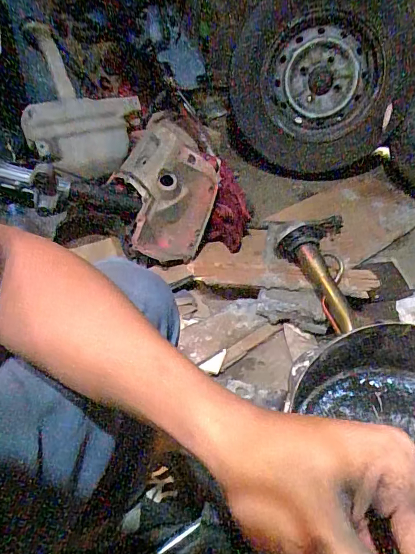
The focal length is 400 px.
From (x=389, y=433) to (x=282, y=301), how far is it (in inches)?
26.99

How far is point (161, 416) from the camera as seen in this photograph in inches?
9.05

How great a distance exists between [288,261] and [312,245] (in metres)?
0.062

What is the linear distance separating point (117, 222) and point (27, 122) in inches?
11.35

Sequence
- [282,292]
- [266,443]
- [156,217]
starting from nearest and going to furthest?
[266,443] → [282,292] → [156,217]

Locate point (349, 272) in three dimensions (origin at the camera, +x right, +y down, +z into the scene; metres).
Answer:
(0.317, -0.011, 0.894)

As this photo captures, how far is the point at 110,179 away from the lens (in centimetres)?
94.2

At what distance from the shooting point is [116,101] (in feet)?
3.093

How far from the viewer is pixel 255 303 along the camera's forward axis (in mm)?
874

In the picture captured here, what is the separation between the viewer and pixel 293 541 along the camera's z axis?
0.162 metres

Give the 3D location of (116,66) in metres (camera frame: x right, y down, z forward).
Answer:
(-0.192, -0.441, 0.840)

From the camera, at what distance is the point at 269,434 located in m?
0.193

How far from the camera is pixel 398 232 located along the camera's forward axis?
3.796ft

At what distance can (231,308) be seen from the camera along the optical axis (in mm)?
897

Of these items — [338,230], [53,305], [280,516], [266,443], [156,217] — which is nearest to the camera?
[280,516]

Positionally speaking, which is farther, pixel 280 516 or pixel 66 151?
pixel 66 151

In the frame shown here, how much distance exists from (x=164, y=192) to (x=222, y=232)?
0.584 feet

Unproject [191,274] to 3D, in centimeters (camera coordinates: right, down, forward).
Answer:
(-3.5, -0.6, 87.5)

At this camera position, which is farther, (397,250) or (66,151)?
(397,250)

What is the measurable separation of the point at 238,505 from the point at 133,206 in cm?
83.8

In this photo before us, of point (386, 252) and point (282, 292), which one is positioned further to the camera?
point (386, 252)

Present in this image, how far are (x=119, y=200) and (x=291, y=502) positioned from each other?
0.868 m

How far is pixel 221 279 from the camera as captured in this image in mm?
861
